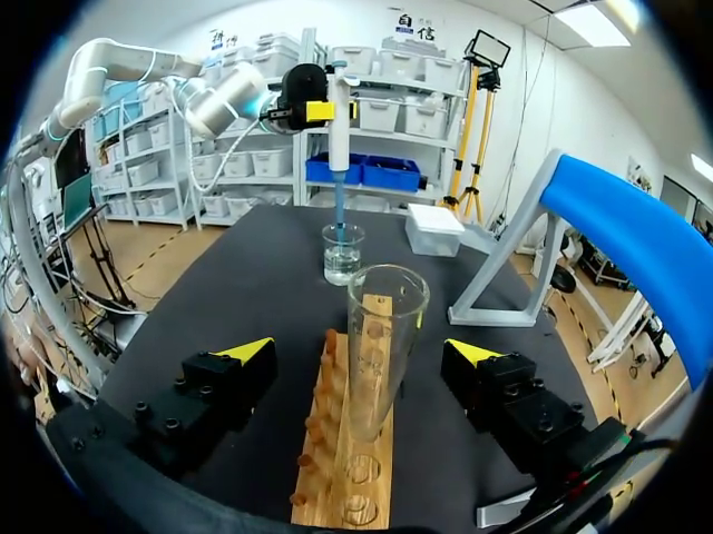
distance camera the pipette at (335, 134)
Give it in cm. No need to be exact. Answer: 25
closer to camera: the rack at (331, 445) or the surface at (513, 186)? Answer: rack at (331, 445)
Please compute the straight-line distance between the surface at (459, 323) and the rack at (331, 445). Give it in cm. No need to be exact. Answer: 24
